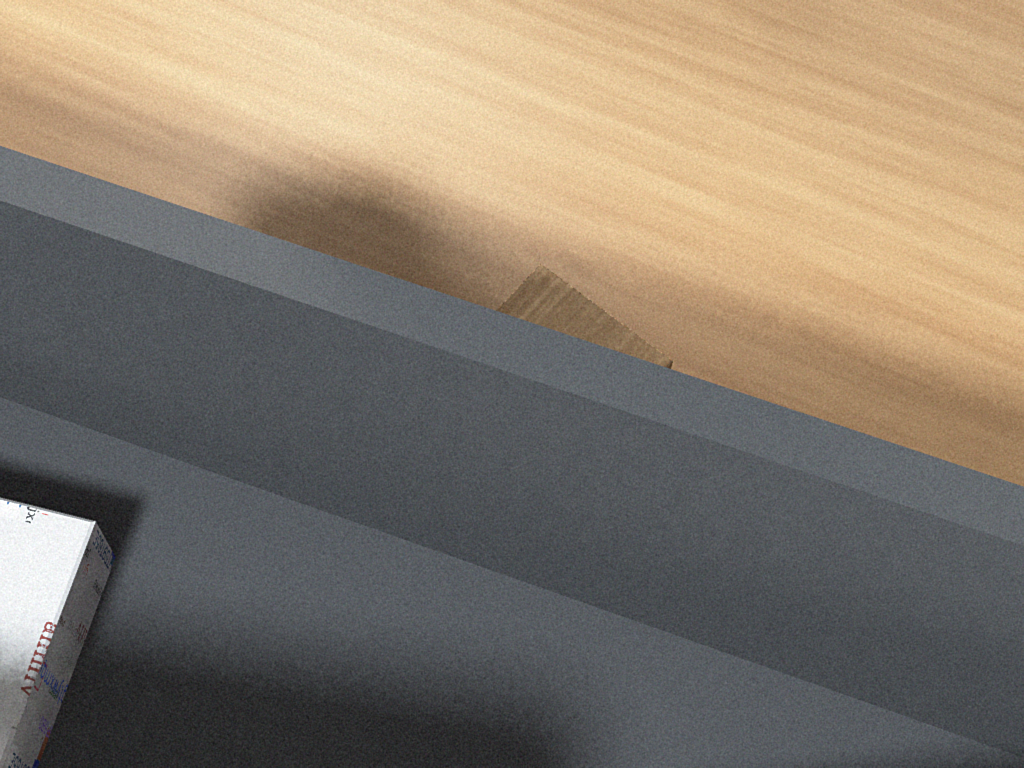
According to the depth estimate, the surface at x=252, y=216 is 470 millimeters from the camera.
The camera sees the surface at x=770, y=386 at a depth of 452 millimeters.
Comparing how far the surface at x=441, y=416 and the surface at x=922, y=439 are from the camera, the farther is the surface at x=922, y=439.
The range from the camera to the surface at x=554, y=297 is 415 millimeters.
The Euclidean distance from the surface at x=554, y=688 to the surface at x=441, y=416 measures 96 millimeters.
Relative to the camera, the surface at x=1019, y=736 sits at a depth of 396 millimeters.
